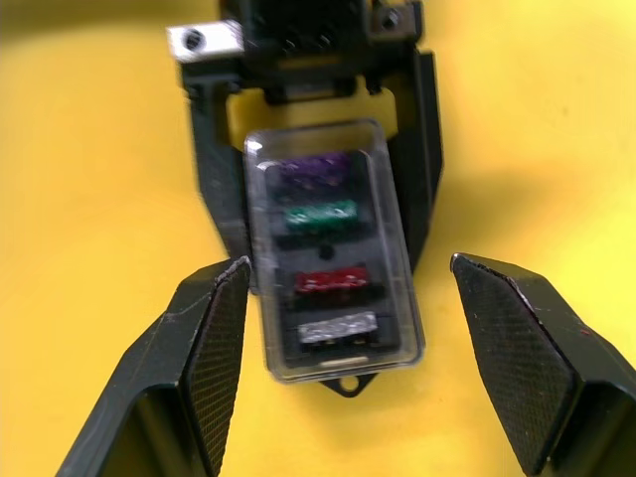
<question>Which is farther out, pixel (x=255, y=135) or pixel (x=190, y=381)?</question>
<answer>Of the pair pixel (x=255, y=135) and pixel (x=190, y=381), the one farther out is pixel (x=255, y=135).</answer>
<question>Which is farther out, pixel (x=355, y=235) or pixel (x=525, y=273)?</question>
<answer>Of the pair pixel (x=355, y=235) and pixel (x=525, y=273), the one farther out is pixel (x=355, y=235).</answer>
<question>Depth of pixel (x=313, y=56) from the viewer? Use cm.</question>
<answer>Relative to the camera, pixel (x=313, y=56) sits at a depth of 12 cm.</answer>
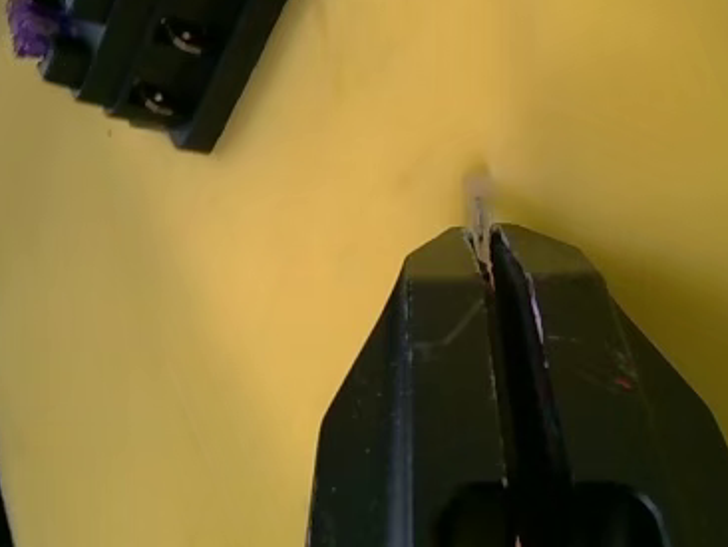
<question>Which is farther out, pixel (x=396, y=28) or pixel (x=223, y=353)?</question>
<answer>Of the pair pixel (x=396, y=28) and pixel (x=223, y=353), the one farther out is pixel (x=223, y=353).</answer>
<question>Which is farther out, pixel (x=555, y=102) or pixel (x=534, y=376)?</question>
<answer>Of the pair pixel (x=555, y=102) and pixel (x=534, y=376), the one farther out is pixel (x=555, y=102).</answer>
<question>Depth of pixel (x=221, y=337) from the viewer? Use cm.</question>
<answer>Relative to the camera, pixel (x=221, y=337) sits at a depth of 17 cm.</answer>
